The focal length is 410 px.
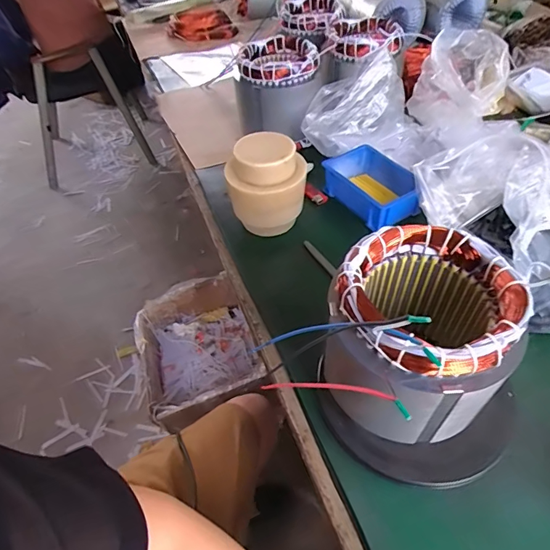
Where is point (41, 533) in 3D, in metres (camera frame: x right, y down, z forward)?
(-0.127, 0.141, 0.222)

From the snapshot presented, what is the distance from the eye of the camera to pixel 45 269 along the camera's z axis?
1.769 m

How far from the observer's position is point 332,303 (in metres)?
0.347

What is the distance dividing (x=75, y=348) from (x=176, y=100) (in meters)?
0.979

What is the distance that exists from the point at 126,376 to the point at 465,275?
4.082ft

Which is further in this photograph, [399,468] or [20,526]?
[399,468]

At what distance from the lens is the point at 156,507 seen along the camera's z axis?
0.291 metres

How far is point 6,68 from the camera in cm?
173.1

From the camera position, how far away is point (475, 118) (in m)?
0.652

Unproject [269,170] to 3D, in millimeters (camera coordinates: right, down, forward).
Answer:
(-7, -138, 538)

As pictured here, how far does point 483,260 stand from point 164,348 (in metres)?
1.052

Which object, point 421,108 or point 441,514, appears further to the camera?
point 421,108

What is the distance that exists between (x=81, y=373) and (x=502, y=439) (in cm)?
135.5

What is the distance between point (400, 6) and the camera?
3.319 ft

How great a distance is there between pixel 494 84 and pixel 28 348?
1.645m

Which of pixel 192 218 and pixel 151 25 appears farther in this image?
pixel 192 218

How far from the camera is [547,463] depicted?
15.22 inches

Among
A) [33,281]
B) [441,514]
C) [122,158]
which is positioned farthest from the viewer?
[122,158]

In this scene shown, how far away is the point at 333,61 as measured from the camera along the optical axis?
760 mm

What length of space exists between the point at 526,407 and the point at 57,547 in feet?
1.387

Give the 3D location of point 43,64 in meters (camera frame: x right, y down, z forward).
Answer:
(-0.970, -0.882, 1.710)

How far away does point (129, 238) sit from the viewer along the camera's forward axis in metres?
1.775

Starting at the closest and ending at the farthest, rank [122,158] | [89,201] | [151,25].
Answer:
[151,25] < [89,201] < [122,158]
